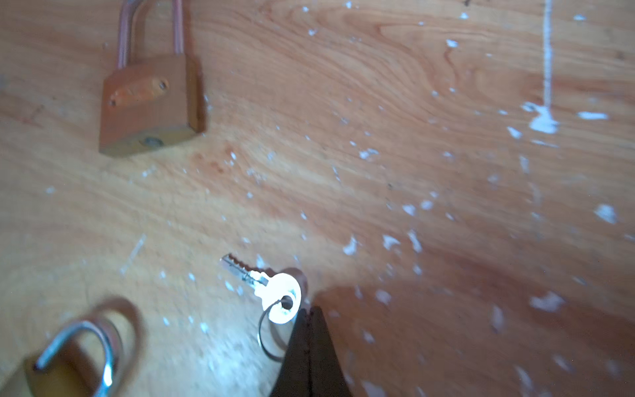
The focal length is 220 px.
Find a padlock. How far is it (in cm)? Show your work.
Location: (148, 100)
Endpoints: (106, 78), (196, 78)
Apparent size = 196 - 106 = 90 px
Actual size: about 5.4 cm
Depth = focal length * actual size / apparent size = 220 * 5.4 / 90 = 13.2 cm
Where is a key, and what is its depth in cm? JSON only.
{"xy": [276, 287], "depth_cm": 10.6}
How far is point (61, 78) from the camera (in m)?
0.158
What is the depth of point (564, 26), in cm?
11.6
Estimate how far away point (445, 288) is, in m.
0.098
